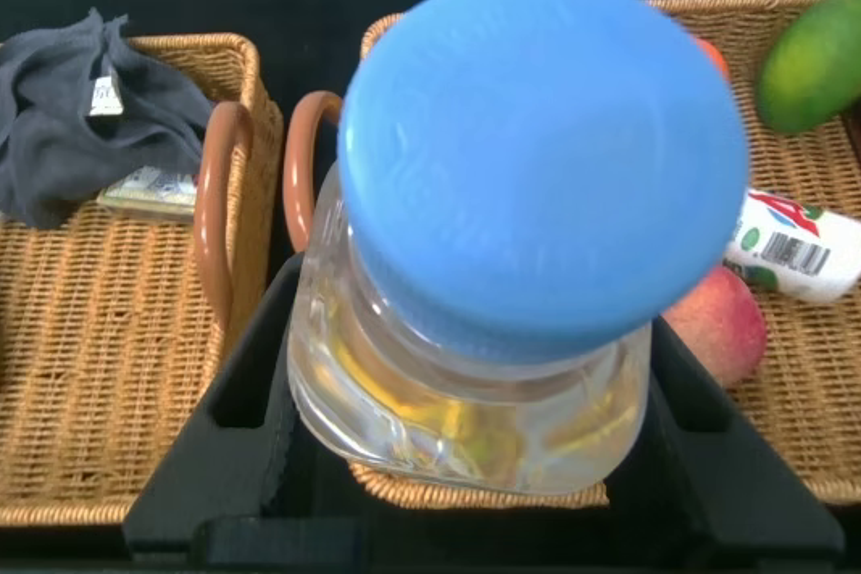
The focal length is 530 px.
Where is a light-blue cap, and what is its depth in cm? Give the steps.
Pixel: (544, 160)
Endpoints: (342, 178), (747, 178)
Size in pixels = 747 - 342 = 405 px
Physical size ~ 4.7 cm
Depth = focal length * physical size / size in pixels = 530 * 4.7 / 405 = 6.2 cm
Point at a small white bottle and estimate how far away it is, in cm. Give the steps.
Pixel: (797, 252)
Endpoints: (785, 292), (813, 207)
Size in pixels = sqrt((813 - 785)**2 + (292 - 207)**2) = 89 px
Physical size ~ 4.8 cm
Depth = focal length * physical size / size in pixels = 530 * 4.8 / 89 = 28.6 cm
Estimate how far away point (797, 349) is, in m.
0.304
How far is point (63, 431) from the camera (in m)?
0.306
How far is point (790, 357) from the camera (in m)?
0.304
